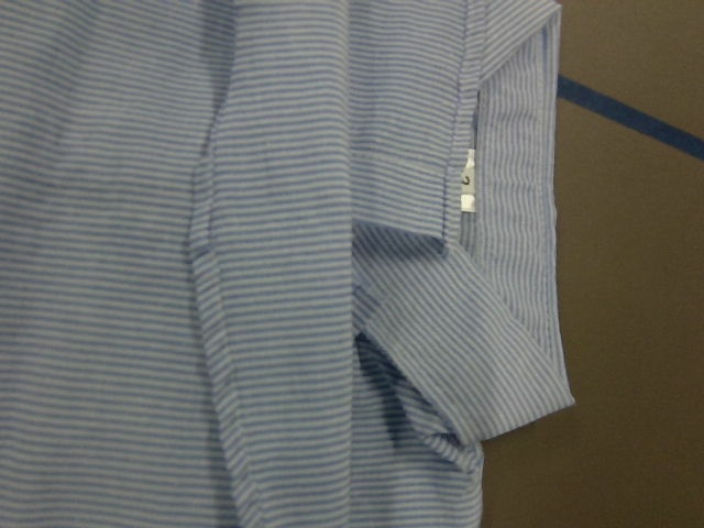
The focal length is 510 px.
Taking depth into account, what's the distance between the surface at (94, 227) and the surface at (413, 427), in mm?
Roughly 120 mm
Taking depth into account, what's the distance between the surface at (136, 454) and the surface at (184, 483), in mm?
Roughly 16 mm
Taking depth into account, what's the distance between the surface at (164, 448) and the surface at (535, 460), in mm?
Roughly 136 mm
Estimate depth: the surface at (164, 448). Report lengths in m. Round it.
Roughly 0.15 m
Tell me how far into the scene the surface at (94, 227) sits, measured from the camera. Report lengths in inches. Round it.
Roughly 6 in
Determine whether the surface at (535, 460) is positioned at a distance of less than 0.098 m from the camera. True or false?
False
